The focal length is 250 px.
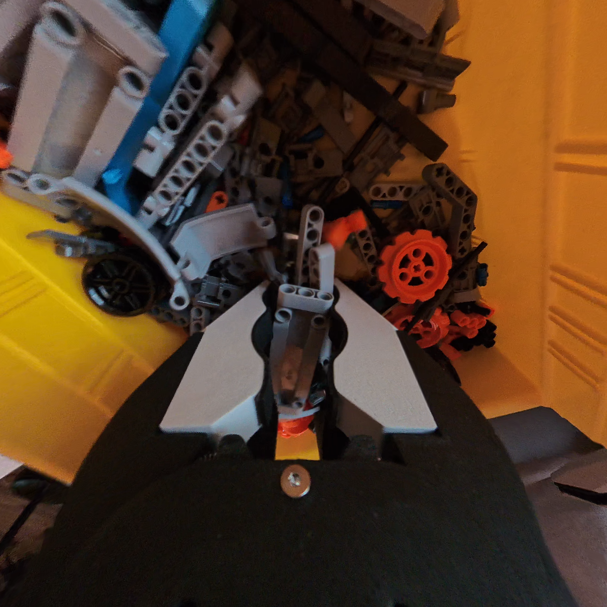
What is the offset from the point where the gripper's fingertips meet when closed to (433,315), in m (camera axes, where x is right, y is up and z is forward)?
(0.079, -0.021, 0.001)

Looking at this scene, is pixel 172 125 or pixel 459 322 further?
pixel 459 322

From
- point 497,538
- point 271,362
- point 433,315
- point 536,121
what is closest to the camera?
point 497,538

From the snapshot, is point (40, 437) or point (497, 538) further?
point (40, 437)

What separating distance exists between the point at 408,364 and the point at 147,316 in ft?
0.454

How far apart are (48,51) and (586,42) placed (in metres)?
0.139

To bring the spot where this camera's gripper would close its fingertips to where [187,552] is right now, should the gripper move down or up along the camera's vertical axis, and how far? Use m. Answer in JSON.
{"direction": "down", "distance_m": 0.055}

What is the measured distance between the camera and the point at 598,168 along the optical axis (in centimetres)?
7.4

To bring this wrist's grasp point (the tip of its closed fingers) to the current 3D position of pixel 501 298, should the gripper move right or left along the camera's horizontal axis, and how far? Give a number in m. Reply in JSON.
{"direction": "right", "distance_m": 0.115}

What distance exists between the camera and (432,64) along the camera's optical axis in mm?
97

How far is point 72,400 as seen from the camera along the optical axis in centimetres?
10.3

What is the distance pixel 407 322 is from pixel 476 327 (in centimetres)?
4.4

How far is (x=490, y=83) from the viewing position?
9.2cm

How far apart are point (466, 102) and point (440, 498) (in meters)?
0.140

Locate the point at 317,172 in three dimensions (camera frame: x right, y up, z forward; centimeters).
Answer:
(0.7, 6.1, 11.9)

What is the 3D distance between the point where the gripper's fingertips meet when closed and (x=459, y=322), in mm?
101

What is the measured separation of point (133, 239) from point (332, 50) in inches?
4.34

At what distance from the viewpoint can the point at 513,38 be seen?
7.8cm

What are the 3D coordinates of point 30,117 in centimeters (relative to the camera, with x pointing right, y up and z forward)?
(-8.6, 5.9, 8.1)

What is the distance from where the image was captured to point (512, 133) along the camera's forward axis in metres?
0.094

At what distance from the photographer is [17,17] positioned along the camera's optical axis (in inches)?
2.60

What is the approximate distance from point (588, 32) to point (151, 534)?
144 millimetres

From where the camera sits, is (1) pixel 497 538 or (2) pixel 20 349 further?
(2) pixel 20 349

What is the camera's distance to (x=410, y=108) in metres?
0.112

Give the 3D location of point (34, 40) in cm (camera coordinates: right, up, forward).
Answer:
(-6.9, 6.8, 6.6)

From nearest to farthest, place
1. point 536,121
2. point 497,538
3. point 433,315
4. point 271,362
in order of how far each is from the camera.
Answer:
point 497,538 < point 536,121 < point 271,362 < point 433,315

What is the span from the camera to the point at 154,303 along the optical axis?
121 mm
